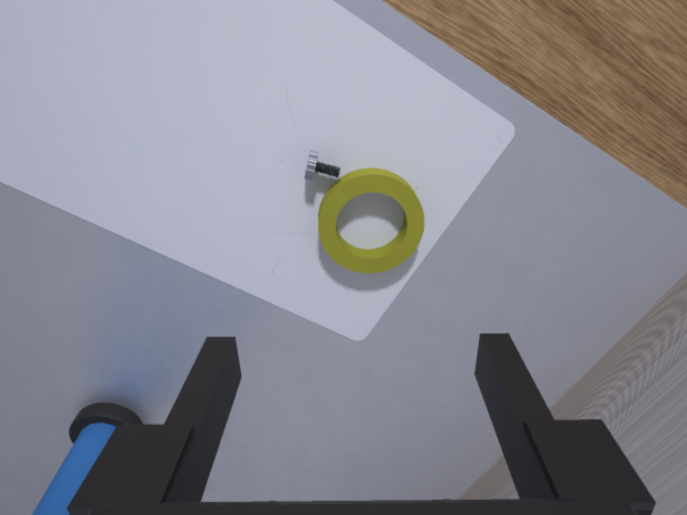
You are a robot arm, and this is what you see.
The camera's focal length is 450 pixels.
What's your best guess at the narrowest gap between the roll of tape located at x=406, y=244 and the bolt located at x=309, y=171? Around 0.5 centimeters.
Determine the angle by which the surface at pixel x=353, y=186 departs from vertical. Around 89 deg.
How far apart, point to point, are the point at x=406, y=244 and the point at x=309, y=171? Around 13.2 centimeters.
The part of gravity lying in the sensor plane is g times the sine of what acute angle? Around 27 deg.
